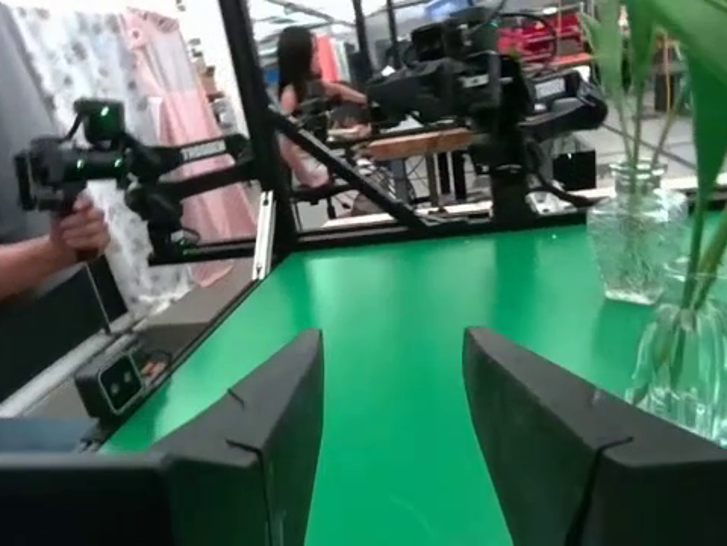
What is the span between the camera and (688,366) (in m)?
0.295

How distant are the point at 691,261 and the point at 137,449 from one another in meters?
0.420

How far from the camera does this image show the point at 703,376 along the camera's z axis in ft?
0.967

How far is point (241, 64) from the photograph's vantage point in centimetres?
73.7

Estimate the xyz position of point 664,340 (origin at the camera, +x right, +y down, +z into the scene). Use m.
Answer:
(0.180, 0.040, 0.303)

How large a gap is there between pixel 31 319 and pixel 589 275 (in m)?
3.118

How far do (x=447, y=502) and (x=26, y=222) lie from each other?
10.238 feet

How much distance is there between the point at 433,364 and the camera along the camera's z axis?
45.0cm

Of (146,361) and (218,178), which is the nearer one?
(146,361)

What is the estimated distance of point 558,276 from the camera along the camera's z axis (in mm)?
572

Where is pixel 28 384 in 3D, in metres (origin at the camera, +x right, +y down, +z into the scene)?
(-1.930, 0.641, 2.718)

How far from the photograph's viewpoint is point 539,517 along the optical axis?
7.5 cm

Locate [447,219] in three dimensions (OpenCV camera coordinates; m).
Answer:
(0.132, -0.085, 0.789)

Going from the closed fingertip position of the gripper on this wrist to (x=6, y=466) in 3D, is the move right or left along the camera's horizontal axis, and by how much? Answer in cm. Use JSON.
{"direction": "left", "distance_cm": 3.0}

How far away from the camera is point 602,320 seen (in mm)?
465

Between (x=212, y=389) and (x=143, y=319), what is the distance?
3200 millimetres

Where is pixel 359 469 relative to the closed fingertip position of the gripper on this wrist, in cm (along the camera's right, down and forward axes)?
(-0.8, 11.8, 23.2)

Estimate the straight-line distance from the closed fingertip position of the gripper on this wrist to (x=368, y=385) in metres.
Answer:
0.336

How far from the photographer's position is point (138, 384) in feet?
1.528

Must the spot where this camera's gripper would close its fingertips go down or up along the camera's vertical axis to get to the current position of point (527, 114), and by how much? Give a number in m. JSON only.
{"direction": "up", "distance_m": 0.235}

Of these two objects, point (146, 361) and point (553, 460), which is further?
point (146, 361)

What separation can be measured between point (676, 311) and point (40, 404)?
3070 mm

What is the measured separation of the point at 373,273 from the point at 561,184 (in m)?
0.342

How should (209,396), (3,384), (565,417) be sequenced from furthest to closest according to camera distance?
(3,384), (209,396), (565,417)

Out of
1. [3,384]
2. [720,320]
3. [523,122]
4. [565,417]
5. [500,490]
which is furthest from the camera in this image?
[3,384]

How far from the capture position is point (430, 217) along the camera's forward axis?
80.5 centimetres

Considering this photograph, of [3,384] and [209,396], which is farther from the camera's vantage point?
[3,384]
